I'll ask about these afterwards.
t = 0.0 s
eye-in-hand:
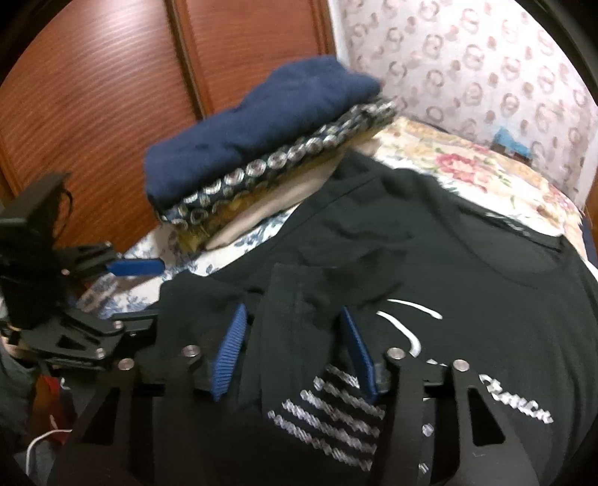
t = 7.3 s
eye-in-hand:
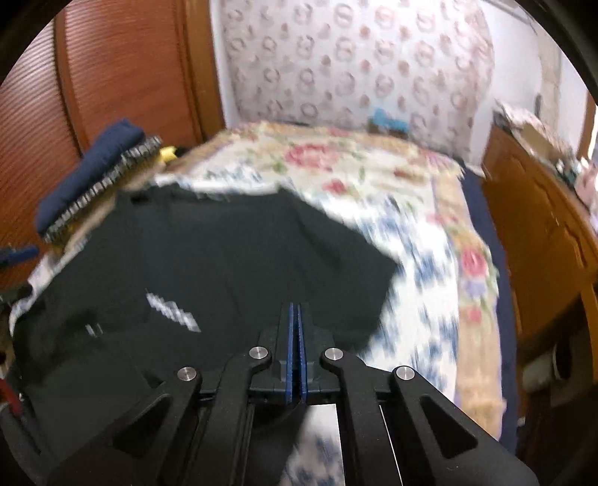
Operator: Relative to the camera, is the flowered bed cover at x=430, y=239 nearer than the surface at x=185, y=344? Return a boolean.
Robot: false
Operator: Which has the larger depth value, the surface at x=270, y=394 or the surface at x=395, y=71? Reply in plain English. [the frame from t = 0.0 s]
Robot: The surface at x=395, y=71 sits farther back.
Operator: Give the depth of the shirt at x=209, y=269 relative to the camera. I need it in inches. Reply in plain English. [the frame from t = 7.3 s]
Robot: 8.7 in, roughly.
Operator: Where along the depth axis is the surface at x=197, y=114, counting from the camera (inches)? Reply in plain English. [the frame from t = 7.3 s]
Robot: I'd say 43.7 in.
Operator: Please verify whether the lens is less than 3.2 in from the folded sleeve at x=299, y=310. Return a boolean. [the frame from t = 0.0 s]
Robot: false
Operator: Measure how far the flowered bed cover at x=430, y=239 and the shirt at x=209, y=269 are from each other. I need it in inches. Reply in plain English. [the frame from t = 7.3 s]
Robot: Straight line: 9.6 in.
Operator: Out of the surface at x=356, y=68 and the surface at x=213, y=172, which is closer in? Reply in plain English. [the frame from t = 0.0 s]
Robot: The surface at x=213, y=172 is closest.
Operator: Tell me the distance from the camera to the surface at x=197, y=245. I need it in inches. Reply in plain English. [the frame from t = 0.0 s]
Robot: Around 8.1 in.
